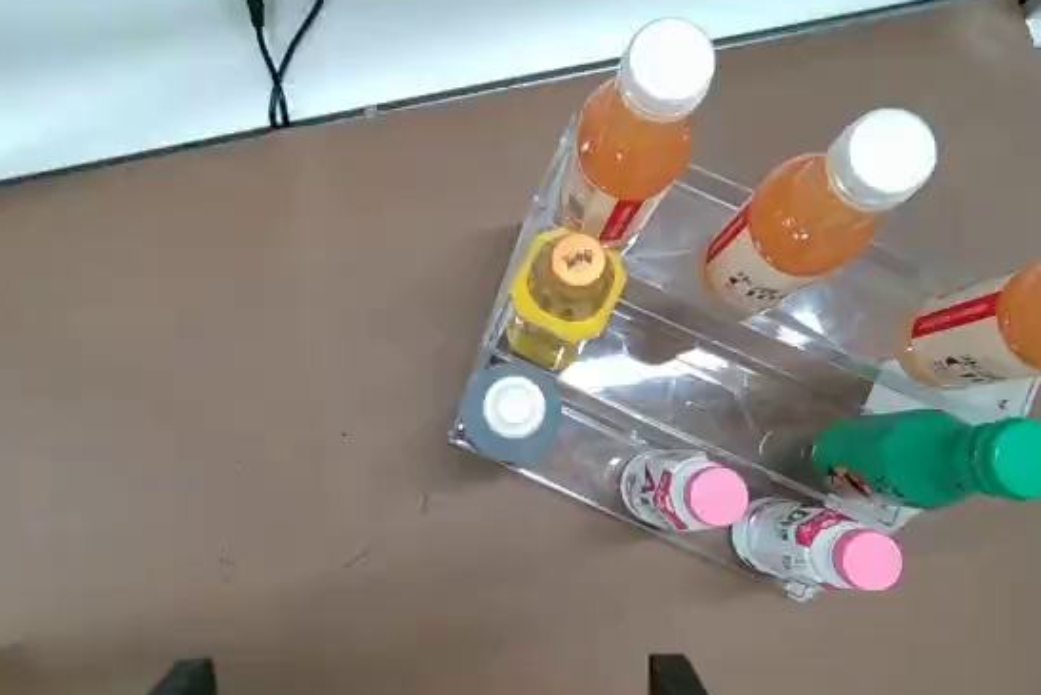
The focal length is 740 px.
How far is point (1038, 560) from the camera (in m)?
0.670
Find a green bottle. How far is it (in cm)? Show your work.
Location: (920, 457)
Opposite edges: (942, 412), (942, 505)
Apparent size = 505 - 412 = 93 px
Physical size ≈ 5.8 cm
Distance = focal length * physical size / apparent size = 740 * 5.8 / 93 = 46.2 cm
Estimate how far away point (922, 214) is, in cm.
69.6
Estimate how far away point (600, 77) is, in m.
0.713
